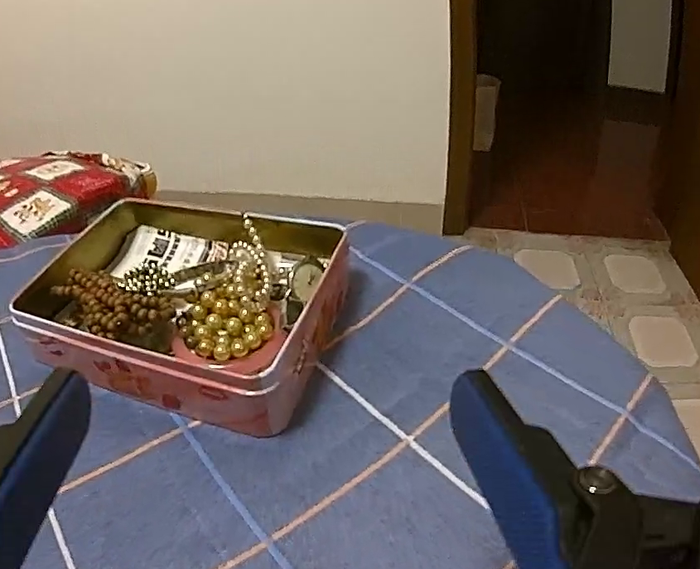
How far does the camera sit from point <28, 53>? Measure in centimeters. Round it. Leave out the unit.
137
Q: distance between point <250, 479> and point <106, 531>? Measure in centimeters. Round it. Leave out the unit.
8
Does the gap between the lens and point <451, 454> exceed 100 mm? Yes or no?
yes
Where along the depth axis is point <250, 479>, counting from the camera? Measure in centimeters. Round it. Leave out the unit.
25
